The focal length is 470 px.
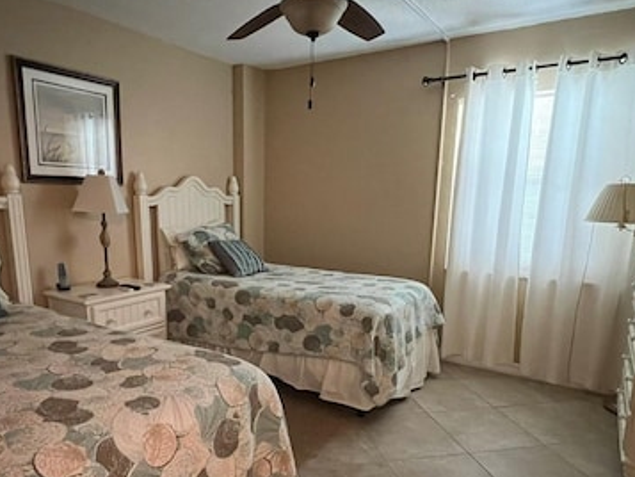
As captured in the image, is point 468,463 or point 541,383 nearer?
point 468,463

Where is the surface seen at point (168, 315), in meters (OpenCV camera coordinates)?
(-1.07, 0.56, 3.21)

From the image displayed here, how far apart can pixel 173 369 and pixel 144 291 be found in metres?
1.46

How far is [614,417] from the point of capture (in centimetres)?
277

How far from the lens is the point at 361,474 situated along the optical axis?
6.84 ft

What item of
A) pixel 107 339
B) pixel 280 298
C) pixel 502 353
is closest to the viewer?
pixel 107 339

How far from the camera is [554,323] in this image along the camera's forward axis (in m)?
3.17

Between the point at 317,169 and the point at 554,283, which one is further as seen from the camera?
the point at 317,169

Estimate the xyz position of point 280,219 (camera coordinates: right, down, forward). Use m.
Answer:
(-0.37, -0.15, 4.39)

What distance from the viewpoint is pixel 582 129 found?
3.07 m

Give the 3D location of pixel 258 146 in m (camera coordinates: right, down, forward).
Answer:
(-0.56, -0.81, 4.36)

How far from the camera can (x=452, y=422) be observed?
263 cm

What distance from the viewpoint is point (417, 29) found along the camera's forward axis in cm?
335

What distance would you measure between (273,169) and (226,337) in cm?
190

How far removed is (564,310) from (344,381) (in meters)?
1.59

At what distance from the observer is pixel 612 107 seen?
301 centimetres

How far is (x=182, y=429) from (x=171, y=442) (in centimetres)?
5

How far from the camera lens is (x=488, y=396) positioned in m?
3.00

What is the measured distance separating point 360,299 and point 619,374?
172 cm

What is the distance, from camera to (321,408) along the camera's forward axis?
275 cm

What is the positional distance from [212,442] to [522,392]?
2.44 m

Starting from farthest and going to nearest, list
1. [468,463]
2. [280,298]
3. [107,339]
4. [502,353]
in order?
[502,353]
[280,298]
[468,463]
[107,339]

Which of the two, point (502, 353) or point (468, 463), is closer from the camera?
point (468, 463)
